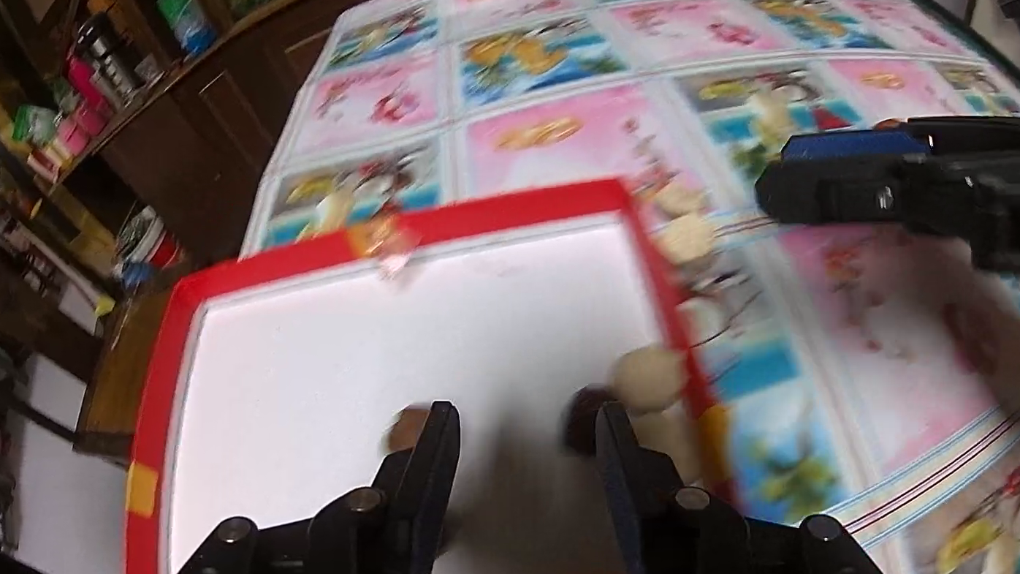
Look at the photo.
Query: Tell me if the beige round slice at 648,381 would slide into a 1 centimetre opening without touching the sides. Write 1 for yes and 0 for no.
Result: 0
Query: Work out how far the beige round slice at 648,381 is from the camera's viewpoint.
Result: Roughly 15.0 centimetres.
